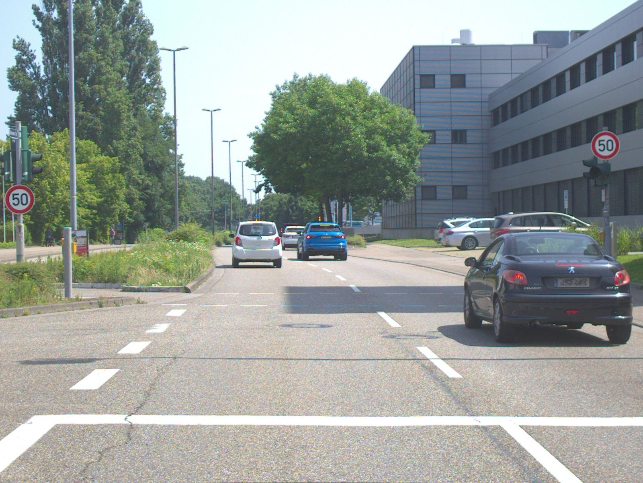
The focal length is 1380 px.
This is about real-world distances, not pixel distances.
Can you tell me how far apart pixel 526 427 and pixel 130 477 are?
3449mm

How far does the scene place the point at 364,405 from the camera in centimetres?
1137

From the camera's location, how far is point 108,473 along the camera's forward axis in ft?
27.2

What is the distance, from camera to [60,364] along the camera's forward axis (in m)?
14.5

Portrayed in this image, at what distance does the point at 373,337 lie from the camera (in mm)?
18211

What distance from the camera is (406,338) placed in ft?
59.4

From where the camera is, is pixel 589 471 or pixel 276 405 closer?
pixel 589 471

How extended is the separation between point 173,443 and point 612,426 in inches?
131

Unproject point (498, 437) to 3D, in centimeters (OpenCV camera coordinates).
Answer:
(125, 137, 971)

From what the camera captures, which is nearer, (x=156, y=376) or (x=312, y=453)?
(x=312, y=453)

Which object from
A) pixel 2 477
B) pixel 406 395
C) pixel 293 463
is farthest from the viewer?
pixel 406 395

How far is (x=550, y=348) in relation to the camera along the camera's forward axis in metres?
16.5

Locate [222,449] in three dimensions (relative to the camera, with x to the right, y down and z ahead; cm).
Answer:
(-67, 139, 926)

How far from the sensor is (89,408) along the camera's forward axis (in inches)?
436

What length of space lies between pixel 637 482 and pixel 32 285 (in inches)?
626

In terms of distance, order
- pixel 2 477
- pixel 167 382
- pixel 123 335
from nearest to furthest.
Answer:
pixel 2 477 < pixel 167 382 < pixel 123 335

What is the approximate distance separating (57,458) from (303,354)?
23.3 feet

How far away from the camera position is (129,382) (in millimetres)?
12929

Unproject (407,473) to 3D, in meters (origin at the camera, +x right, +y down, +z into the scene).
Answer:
(0.52, 1.40, 8.35)

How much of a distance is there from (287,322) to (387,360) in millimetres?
5763

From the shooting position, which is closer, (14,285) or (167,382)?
(167,382)

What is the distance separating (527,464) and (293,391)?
4000 mm

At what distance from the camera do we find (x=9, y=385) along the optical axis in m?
12.6
